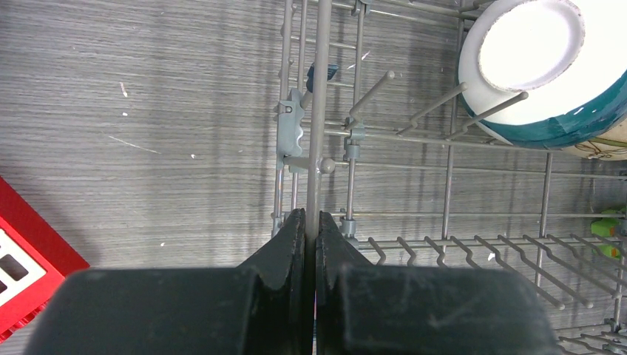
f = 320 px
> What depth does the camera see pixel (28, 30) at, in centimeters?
21.3 centimeters
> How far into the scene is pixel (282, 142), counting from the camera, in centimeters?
18.6 centimeters
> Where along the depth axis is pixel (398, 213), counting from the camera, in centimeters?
29.7 centimeters
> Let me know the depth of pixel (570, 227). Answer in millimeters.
356 millimeters
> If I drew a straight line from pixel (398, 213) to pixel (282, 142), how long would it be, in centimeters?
15.7 centimeters
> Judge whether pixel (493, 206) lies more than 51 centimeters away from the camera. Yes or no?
No
